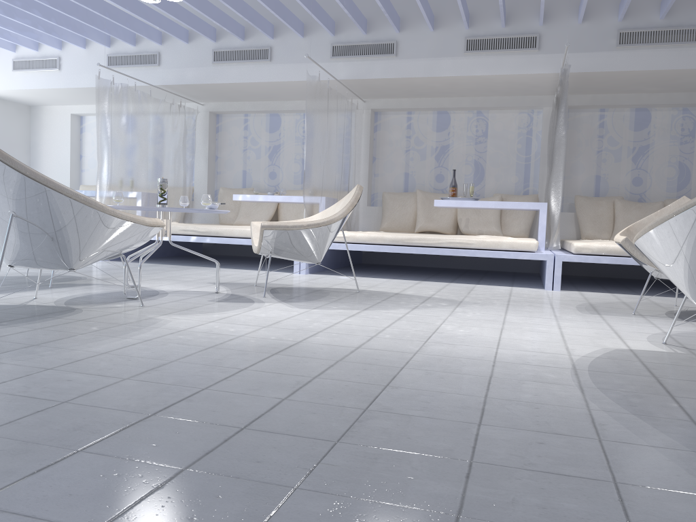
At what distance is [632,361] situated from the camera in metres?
2.31

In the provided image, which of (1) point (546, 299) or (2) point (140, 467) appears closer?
(2) point (140, 467)

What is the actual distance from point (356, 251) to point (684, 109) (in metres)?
3.92

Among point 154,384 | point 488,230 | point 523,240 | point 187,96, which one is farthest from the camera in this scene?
point 187,96

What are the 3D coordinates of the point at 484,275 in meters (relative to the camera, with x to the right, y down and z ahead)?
(1.42, 0.15, 6.23)

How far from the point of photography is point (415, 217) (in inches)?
279

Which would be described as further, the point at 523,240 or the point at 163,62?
the point at 163,62

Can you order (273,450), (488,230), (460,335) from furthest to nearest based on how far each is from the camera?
(488,230), (460,335), (273,450)

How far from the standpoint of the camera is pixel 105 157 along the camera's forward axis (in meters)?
6.20

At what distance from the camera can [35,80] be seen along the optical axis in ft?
24.6

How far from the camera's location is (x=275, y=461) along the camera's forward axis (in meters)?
1.22

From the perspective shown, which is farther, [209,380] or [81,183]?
[81,183]

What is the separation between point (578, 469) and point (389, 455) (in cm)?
39

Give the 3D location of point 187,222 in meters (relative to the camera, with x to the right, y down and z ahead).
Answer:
(-2.07, -0.50, 7.78)

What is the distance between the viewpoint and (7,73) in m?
7.61

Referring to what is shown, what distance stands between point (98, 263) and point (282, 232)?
300 centimetres

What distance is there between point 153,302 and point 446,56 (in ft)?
13.4

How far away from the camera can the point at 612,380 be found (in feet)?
6.54

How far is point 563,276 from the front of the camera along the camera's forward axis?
6462mm

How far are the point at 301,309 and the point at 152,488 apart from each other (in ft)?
7.39

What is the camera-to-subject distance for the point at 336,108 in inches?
246

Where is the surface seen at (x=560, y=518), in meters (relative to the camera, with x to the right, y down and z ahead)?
(0.36, 0.44, 1.02)

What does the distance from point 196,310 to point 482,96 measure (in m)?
4.97
